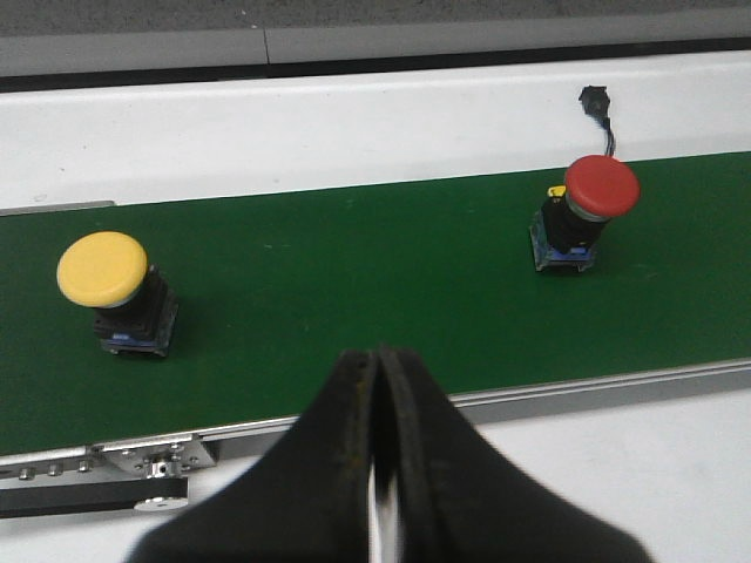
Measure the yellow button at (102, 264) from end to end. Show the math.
True span ≈ 3.5 cm
Endpoints: (102, 232), (102, 306)
Span in pixels = 306 - 232 = 74 px
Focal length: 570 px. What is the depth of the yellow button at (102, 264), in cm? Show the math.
Depth = focal length · true span / span in pixels = 570 · 3.5 / 74 = 27.0 cm
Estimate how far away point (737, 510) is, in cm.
35.4
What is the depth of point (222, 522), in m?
0.06
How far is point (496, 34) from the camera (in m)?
0.52
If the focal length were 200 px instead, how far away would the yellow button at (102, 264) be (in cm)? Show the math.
Depth = focal length · true span / span in pixels = 200 · 3.5 / 74 = 9.5 cm
